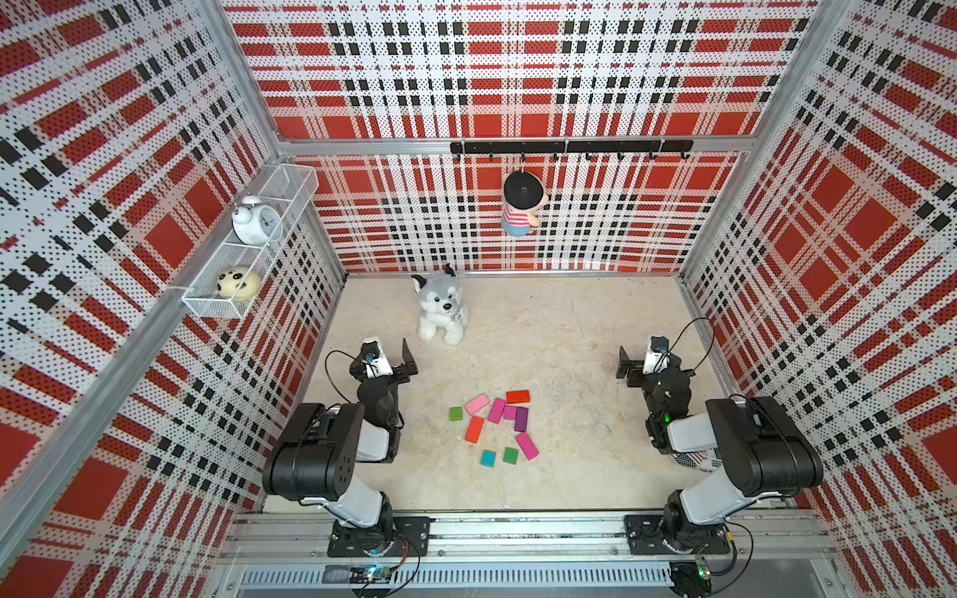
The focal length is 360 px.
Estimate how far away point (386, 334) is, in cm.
109.4
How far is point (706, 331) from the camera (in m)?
1.150
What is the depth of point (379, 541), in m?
0.685
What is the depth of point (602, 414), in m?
0.933
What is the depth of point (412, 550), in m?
0.732
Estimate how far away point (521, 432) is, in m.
0.891
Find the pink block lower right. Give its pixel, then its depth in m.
(525, 441), 0.877 m
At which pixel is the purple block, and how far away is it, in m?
(521, 421), 0.913 m
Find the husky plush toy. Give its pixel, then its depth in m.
(444, 311), 0.946 m
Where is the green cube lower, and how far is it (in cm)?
(510, 455), 85.7 cm
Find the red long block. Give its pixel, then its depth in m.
(476, 424), 0.899 m
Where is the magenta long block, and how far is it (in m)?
(497, 408), 0.937 m
